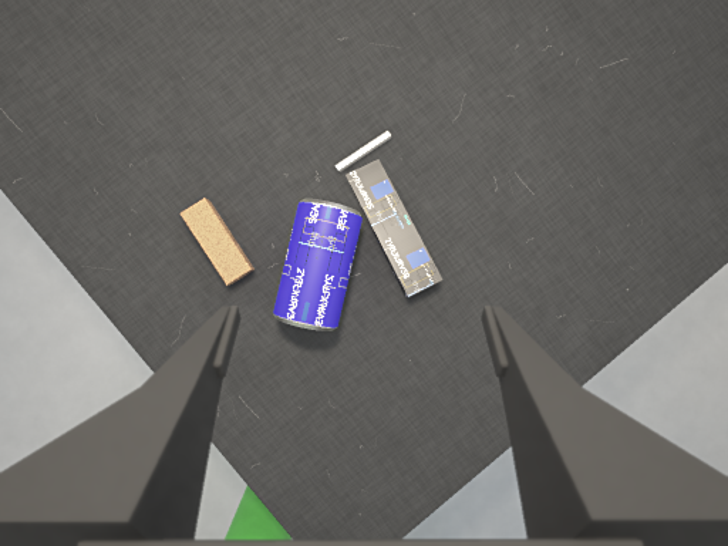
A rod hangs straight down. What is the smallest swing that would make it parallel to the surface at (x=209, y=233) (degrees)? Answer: 90
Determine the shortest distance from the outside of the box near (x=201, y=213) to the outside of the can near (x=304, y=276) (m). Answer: 0.03
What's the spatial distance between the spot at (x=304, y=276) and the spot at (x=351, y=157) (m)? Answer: 0.15
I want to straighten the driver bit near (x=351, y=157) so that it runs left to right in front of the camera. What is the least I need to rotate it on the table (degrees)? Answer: 34
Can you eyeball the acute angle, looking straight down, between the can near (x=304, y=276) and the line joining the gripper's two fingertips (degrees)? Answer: 77
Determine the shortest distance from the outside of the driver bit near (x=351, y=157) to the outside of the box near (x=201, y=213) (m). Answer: 0.13
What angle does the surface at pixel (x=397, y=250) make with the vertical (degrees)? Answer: 80
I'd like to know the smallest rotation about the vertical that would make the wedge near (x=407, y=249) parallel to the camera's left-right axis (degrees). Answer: 64
